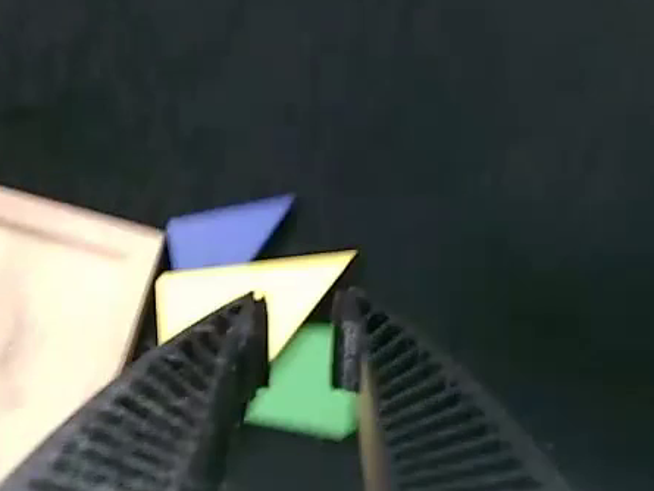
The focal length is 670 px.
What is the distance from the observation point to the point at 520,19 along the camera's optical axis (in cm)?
27.2

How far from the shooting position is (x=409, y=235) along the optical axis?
251mm

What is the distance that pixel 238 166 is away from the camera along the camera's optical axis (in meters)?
0.25

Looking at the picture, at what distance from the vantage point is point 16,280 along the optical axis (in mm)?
236

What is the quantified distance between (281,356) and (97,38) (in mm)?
141

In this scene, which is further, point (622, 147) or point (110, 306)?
point (622, 147)

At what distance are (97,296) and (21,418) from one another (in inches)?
1.85

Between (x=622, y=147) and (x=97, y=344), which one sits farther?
(x=622, y=147)

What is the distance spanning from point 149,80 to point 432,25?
115 millimetres

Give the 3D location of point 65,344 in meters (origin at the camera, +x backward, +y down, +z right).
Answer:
(-0.234, 0.035, -0.091)

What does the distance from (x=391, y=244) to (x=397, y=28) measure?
0.09m

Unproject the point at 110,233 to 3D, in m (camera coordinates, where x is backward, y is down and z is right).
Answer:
(-0.237, -0.004, -0.077)

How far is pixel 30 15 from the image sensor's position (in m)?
0.25

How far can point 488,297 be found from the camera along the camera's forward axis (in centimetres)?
25.0

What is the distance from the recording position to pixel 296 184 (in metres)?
0.25

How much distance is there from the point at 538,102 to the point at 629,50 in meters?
0.05

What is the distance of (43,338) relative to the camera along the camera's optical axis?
23.4cm

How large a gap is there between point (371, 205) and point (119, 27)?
0.12m

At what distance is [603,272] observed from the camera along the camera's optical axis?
0.26m

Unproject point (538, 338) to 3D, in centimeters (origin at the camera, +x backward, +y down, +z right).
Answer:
(-25.0, 3.4, 7.8)
